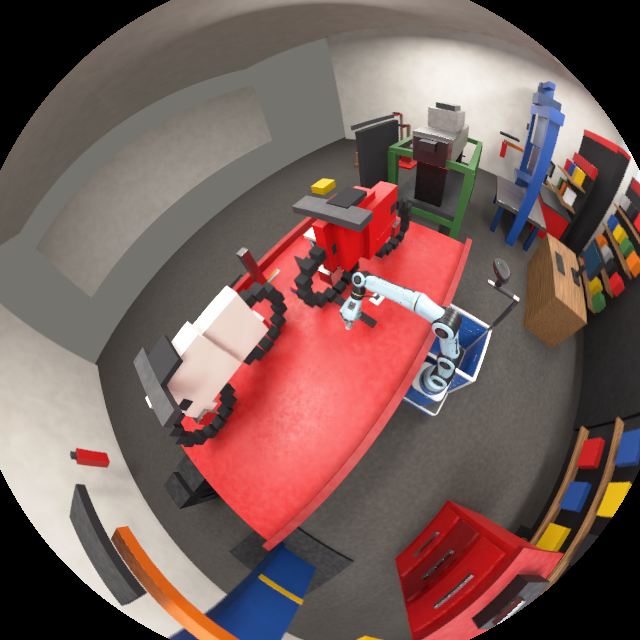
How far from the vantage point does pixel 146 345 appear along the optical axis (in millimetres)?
2754

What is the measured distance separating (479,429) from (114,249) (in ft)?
33.469

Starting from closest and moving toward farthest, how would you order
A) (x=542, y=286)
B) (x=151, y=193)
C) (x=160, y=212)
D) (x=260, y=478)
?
(x=260, y=478), (x=542, y=286), (x=151, y=193), (x=160, y=212)

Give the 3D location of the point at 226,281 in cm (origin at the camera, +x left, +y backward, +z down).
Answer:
(141.7, -297.8, -58.3)

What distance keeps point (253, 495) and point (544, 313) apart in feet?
10.268

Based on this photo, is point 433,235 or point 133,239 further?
point 133,239

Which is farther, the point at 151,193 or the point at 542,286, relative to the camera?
the point at 151,193

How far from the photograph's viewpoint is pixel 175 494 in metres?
1.112

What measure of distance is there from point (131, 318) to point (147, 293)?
643mm

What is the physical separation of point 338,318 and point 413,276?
24.75 inches

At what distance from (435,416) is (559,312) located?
1836 mm

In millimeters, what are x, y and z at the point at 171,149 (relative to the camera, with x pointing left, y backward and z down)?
(5357, -4543, -6151)

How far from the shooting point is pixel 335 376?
118.1 cm

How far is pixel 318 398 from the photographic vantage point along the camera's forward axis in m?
1.138

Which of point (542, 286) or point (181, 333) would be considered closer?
point (181, 333)

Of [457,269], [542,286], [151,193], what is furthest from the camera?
[151,193]

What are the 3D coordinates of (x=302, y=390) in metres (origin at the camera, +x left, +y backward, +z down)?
(0.101, -1.176, 0.405)

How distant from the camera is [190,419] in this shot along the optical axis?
1189 mm

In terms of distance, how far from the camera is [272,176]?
4696mm

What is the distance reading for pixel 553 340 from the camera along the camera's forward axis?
4.810 ft

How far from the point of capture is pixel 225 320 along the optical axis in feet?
2.867

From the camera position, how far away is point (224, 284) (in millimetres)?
2957

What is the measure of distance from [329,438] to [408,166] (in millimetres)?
5510
